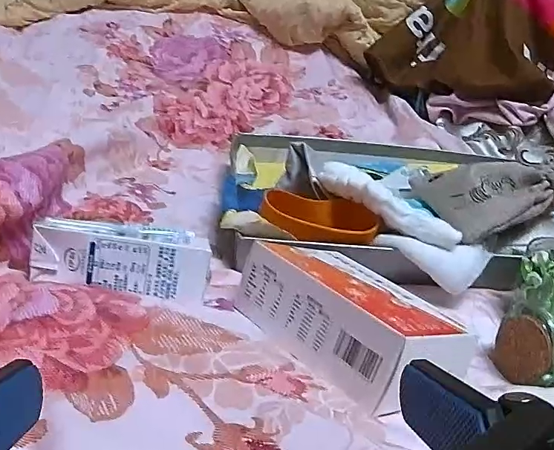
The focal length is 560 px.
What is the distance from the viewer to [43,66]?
700 mm

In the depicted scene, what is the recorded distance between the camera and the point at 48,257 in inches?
12.79

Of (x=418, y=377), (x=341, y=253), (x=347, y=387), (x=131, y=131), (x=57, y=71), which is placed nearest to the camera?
(x=418, y=377)

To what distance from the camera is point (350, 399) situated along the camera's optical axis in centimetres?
26.1

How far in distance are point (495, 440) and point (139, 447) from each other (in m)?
0.15

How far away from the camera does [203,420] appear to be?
224 mm

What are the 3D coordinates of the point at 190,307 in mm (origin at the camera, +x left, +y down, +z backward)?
(50, 48, -318)

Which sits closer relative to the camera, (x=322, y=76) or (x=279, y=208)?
(x=279, y=208)

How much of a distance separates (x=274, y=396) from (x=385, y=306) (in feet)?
0.28

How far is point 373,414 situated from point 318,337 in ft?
0.17

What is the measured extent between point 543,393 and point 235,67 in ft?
2.29

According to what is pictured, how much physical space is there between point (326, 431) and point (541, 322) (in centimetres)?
18.4

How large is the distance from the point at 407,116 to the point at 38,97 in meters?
0.54

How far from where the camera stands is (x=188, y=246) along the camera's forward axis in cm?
34.2

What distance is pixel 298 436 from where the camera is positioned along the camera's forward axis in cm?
21.7

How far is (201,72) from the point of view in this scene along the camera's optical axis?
2.724 ft

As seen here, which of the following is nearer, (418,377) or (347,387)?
(418,377)

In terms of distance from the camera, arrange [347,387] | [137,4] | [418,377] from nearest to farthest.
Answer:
1. [418,377]
2. [347,387]
3. [137,4]

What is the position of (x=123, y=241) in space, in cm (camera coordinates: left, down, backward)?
(9.4, 1.0, -33.2)

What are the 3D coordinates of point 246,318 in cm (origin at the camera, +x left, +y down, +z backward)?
(1.8, 5.7, -33.5)

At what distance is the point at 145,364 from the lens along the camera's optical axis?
25.4 centimetres

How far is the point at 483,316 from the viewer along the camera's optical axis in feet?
1.28

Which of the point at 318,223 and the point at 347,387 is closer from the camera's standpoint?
the point at 347,387
